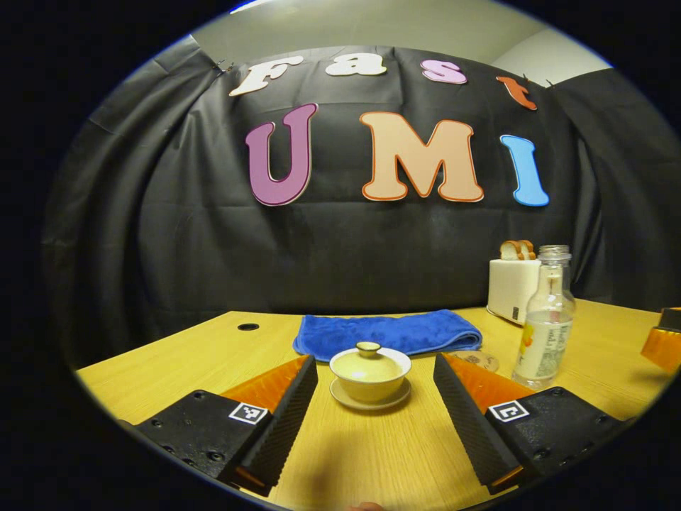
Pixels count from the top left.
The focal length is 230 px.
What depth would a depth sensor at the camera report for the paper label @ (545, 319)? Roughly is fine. approximately 15cm
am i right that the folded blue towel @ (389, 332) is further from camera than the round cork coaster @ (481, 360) yes
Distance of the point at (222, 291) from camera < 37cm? no
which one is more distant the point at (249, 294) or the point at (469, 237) the point at (249, 294)
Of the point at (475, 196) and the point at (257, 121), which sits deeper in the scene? the point at (257, 121)
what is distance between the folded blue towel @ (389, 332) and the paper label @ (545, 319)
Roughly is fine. approximately 25cm
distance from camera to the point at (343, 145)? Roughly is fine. approximately 57cm
